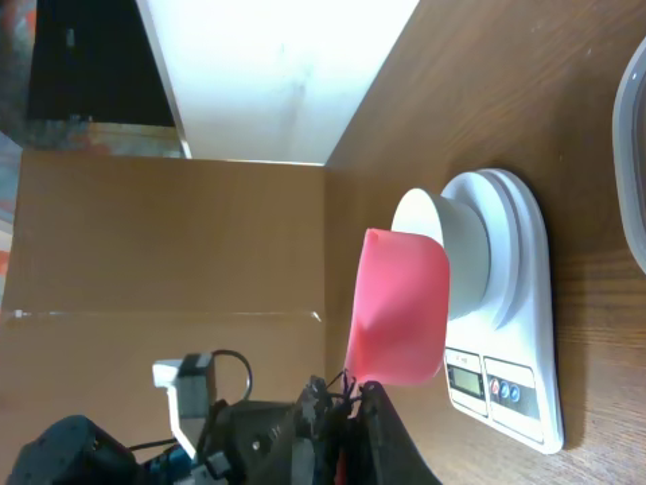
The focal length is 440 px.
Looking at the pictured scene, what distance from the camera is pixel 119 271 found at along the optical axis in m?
1.113

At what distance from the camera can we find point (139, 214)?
1150 millimetres

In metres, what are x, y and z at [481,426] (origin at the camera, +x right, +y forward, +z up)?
(0.152, 0.408, -0.176)

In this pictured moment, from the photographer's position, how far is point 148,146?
119.3cm

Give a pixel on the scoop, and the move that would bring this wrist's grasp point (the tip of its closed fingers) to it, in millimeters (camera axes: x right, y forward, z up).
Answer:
(400,307), offset (13, 11, 19)

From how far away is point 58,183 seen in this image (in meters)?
1.139

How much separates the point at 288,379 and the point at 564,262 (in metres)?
0.922

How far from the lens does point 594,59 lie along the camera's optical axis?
0.282 metres

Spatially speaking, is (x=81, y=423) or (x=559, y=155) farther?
(x=81, y=423)

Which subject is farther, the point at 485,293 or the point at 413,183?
the point at 413,183

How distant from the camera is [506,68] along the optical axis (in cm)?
38.3

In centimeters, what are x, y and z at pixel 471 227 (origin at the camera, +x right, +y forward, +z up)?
(11.5, 32.9, 1.2)

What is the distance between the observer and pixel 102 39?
1222 millimetres

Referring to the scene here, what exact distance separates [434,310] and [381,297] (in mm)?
14

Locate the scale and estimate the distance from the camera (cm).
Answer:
(526, 270), 31.1 cm

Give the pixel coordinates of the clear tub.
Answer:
(639, 202)

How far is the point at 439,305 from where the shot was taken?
10.8cm

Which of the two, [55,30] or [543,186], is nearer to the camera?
[543,186]

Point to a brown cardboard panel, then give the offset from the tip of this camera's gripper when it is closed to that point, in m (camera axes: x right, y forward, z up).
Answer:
(168, 256), offset (-0.395, 1.044, -0.001)

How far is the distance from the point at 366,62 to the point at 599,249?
1.888ft

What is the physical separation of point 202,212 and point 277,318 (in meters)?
0.343
